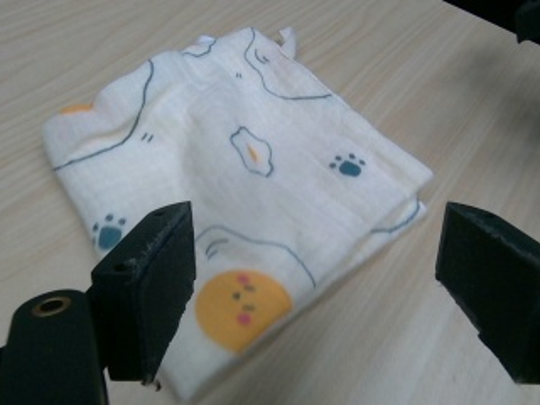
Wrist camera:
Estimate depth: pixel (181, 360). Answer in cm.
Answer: about 12.9 cm
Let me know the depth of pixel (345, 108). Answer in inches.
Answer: about 7.8 in
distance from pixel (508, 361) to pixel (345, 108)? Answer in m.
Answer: about 0.153 m
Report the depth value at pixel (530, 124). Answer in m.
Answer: about 0.240 m
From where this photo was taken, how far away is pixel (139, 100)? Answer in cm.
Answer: about 18.0 cm
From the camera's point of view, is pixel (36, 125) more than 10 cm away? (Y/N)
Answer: Y
